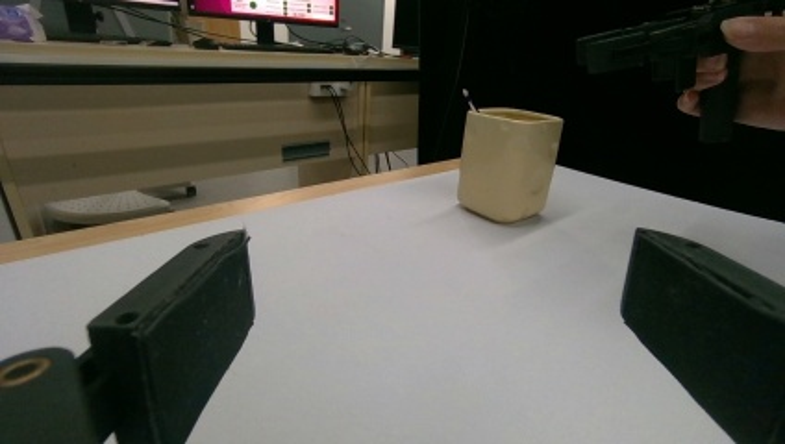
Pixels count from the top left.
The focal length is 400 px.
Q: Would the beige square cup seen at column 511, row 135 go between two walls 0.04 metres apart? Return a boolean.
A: False
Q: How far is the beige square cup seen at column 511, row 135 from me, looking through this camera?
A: About 15.3 inches.
